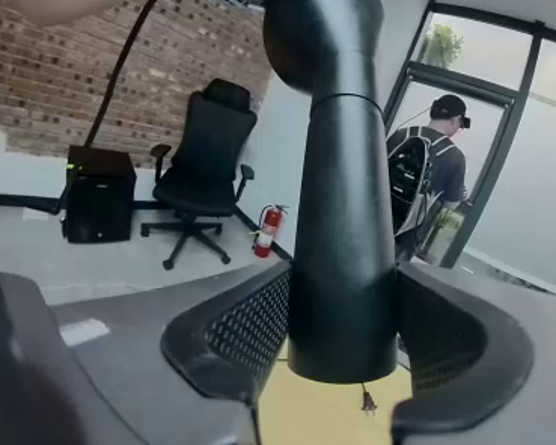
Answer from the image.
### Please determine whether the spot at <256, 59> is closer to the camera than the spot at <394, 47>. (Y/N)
N.

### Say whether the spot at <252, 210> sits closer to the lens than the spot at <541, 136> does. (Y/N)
N.

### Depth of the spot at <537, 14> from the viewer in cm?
44 centimeters.

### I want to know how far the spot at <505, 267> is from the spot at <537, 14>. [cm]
189 centimeters.

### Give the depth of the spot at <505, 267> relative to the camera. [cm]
113 centimeters.

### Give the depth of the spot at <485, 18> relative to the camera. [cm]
77 centimeters.

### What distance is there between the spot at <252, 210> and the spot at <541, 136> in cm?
250 centimeters.

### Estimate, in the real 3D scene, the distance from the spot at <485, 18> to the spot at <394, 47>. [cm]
85 centimeters.

